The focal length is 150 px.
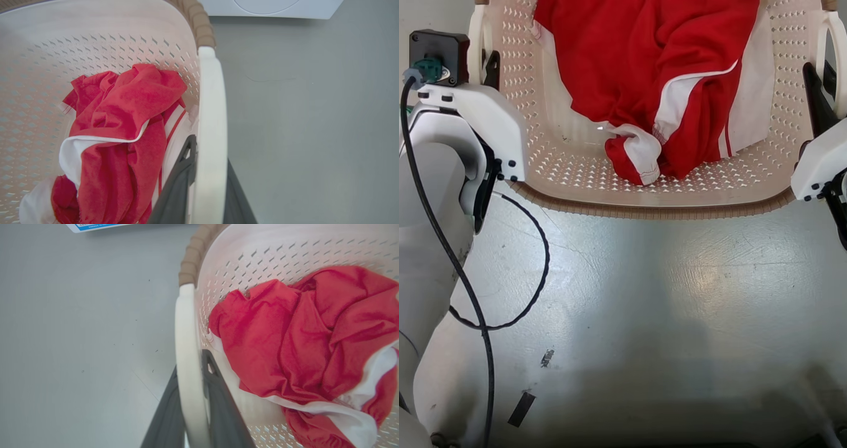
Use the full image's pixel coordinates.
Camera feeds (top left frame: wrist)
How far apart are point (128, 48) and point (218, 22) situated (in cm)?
18.1

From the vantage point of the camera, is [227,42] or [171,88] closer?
[171,88]

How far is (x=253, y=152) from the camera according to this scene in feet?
0.70

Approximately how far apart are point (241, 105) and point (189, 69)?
0.12 meters

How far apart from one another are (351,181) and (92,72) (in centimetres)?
35.9

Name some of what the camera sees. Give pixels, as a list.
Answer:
- white washing machine (280,7)

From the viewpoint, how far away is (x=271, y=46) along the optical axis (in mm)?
242

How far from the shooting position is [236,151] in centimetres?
21.8

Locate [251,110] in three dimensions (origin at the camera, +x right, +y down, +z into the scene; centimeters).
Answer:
(7.7, -0.3, 22.6)

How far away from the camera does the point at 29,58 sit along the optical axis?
0.17 m

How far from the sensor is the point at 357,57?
0.700ft

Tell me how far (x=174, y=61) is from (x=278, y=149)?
178 mm

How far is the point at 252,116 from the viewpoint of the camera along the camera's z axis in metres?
0.22

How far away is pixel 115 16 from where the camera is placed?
0.12m

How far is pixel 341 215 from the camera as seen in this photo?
180 millimetres

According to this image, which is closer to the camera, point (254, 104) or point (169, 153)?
point (169, 153)

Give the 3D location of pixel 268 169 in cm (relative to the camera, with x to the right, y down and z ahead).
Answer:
(9.4, 7.9, 20.8)

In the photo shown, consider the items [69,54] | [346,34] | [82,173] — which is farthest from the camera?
[346,34]
